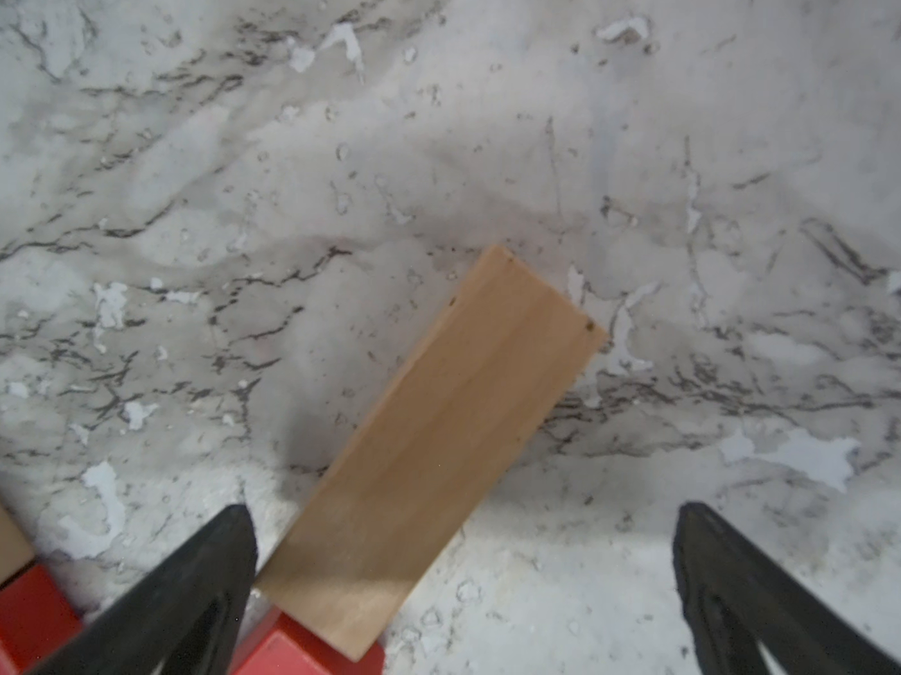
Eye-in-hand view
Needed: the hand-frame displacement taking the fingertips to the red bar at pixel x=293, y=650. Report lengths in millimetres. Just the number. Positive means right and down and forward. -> [-36, +23, -11]
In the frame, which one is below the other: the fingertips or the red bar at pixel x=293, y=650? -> the red bar at pixel x=293, y=650
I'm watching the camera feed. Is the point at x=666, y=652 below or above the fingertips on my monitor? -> below
